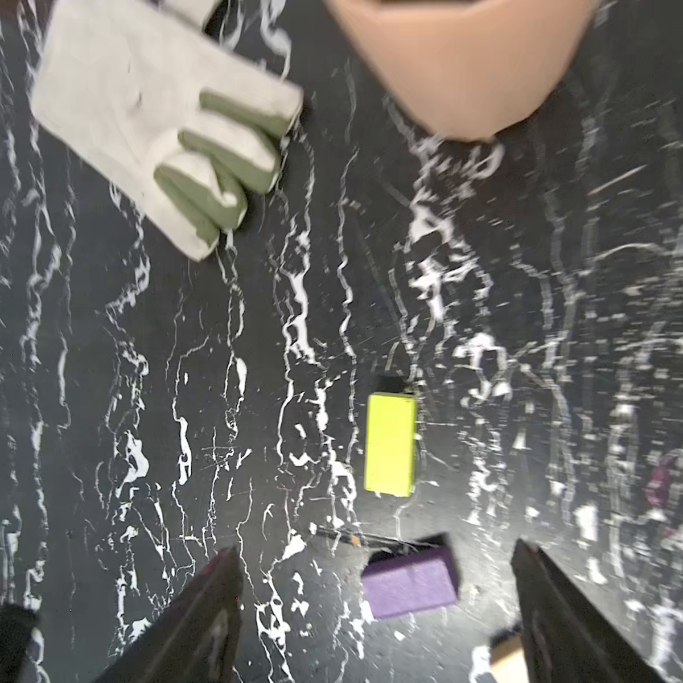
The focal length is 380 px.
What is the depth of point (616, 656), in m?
0.061
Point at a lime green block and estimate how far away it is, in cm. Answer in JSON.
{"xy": [389, 442], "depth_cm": 24.6}
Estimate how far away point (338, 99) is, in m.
0.272
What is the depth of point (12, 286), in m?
0.373
